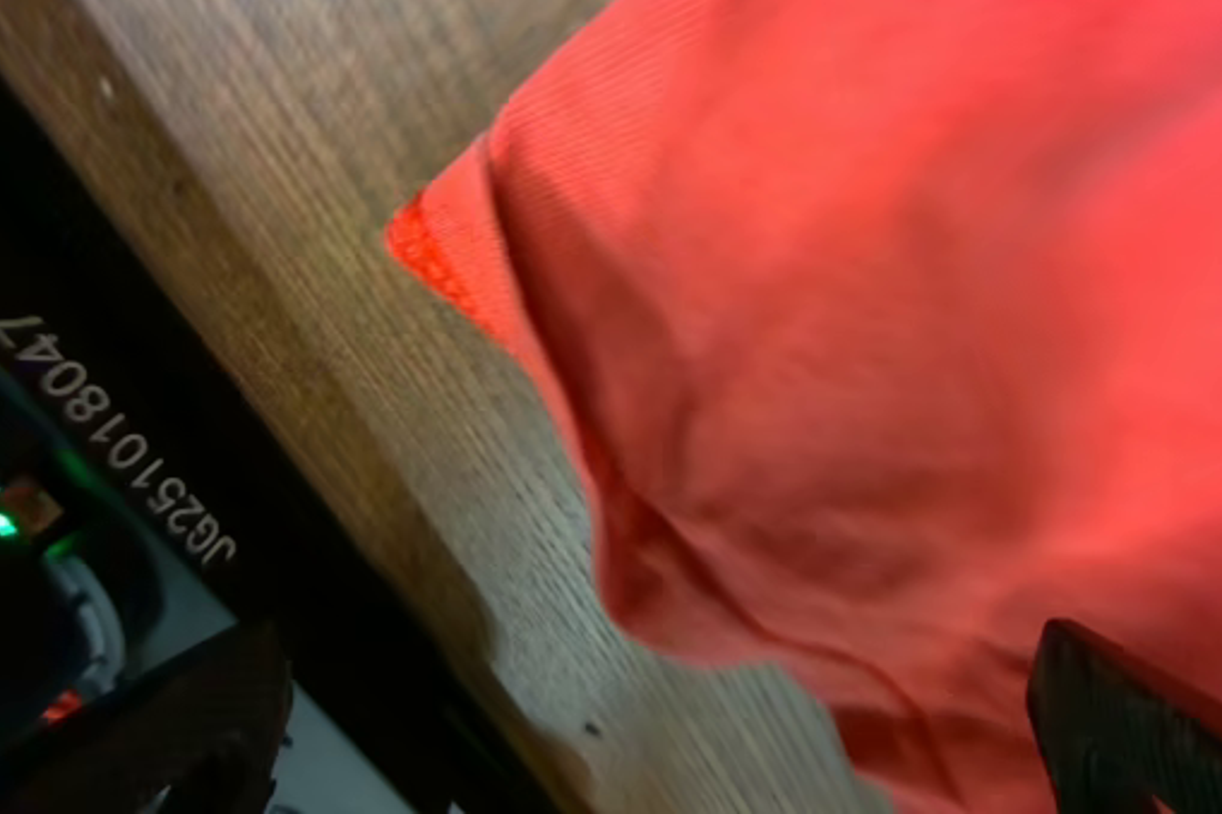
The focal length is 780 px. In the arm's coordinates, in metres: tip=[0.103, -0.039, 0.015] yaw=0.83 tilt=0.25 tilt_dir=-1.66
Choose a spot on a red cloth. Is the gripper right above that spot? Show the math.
Red cloth: at (927, 236)
Spot straight below the gripper: (696, 499)
Gap right in the picture ≈ 0.025 m
Gap up in the picture ≈ 0.043 m
Picture right, in the arm's axes = (cos(yaw), sin(yaw)) = (cos(0.83), sin(0.83)) = (0.675, 0.738)
Picture up, in the arm's axes = (-sin(yaw), cos(yaw)) = (-0.738, 0.675)
Move = gap right × picture right + gap up × picture up = 0.025 × (0.675, 0.738) + 0.043 × (-0.738, 0.675) = (-0.015, 0.047) m
Goal = tip + move = (0.103, -0.039) + (-0.015, 0.047) = (0.088, 0.008) m
Length of the move = √((-0.015)² + 0.047²) = 0.049 m
Lined up (within 0.02 m)? 0.049 ≥ 0.02, so no
